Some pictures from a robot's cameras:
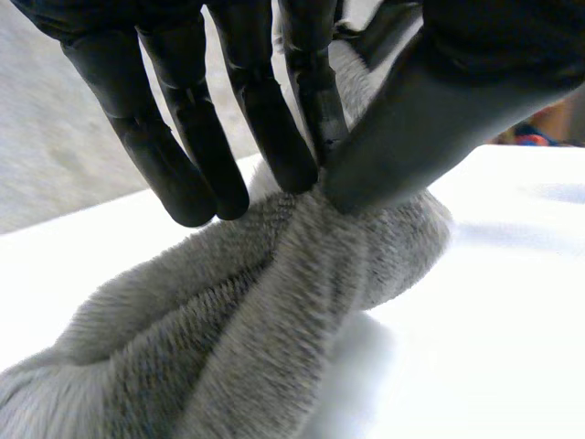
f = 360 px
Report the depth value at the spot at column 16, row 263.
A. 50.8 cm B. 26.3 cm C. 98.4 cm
A

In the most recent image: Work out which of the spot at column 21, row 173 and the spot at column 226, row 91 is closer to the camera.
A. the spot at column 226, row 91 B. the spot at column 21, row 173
B

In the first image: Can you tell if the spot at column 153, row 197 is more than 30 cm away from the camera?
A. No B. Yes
B

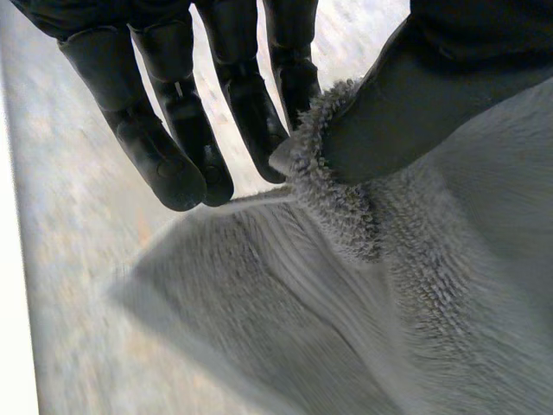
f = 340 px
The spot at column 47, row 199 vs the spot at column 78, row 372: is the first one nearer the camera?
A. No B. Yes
A

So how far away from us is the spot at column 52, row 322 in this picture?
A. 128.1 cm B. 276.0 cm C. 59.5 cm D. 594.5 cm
C

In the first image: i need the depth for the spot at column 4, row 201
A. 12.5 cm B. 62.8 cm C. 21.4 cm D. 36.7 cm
B

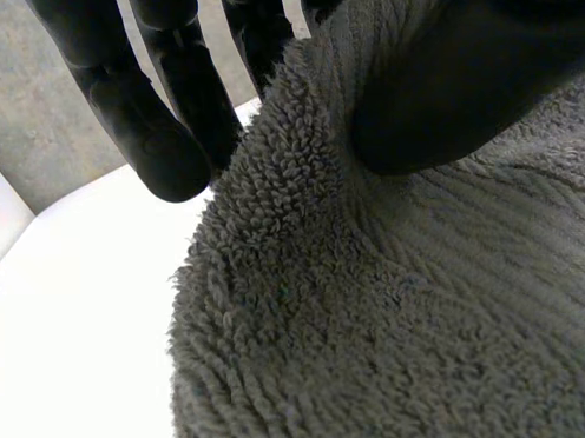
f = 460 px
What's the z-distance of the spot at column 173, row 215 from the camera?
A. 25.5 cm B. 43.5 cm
B

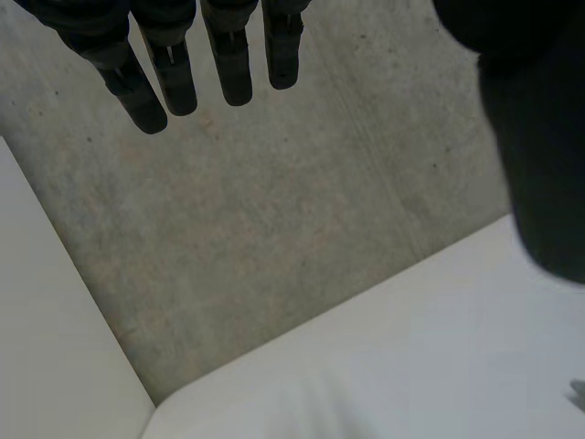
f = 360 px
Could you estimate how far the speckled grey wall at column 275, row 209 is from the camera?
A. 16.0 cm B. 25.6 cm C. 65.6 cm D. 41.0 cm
C

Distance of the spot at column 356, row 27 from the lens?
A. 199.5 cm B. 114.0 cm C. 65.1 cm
C

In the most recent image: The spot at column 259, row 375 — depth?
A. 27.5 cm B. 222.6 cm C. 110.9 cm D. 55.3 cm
D

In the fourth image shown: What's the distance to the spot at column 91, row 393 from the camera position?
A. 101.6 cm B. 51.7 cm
B

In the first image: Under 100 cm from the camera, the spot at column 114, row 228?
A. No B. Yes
B

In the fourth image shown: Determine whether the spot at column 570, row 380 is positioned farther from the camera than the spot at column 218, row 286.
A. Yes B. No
B

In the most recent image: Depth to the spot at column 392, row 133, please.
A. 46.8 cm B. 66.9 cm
B

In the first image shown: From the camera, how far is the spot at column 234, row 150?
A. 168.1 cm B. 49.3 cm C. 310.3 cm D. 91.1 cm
D

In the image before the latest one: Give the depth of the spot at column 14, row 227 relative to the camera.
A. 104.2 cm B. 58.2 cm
B

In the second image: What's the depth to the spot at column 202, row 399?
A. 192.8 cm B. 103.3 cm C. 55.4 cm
C

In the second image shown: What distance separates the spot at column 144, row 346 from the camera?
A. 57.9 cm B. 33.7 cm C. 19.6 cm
A

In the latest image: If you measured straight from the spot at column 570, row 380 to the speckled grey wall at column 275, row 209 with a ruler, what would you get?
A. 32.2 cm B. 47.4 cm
B

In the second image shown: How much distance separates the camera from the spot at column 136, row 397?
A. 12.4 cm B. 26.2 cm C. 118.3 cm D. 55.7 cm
D

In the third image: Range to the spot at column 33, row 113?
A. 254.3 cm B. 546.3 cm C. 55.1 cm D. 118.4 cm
C

